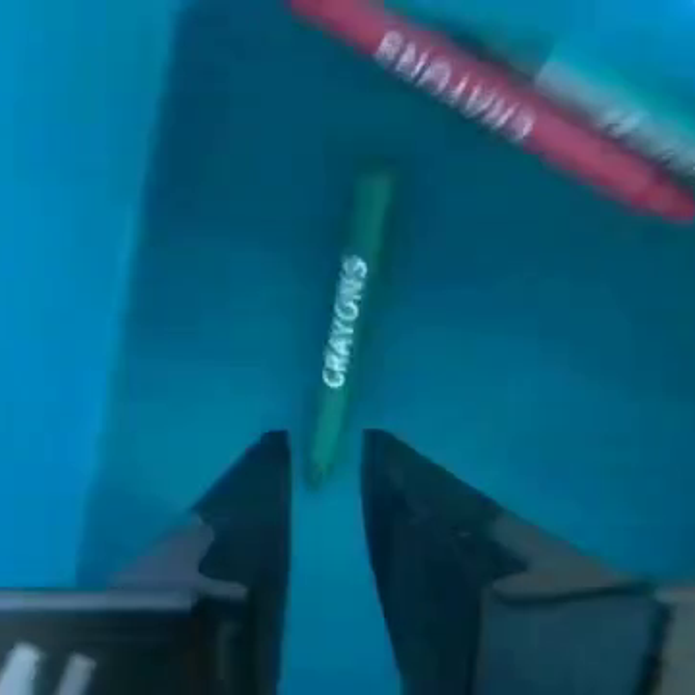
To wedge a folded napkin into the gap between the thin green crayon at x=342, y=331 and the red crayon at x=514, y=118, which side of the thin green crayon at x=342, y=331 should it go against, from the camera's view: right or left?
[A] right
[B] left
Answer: A
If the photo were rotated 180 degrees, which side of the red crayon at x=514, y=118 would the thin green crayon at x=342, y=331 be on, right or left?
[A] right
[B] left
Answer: A
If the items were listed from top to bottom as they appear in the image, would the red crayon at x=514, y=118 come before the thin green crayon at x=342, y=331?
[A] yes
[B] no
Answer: A
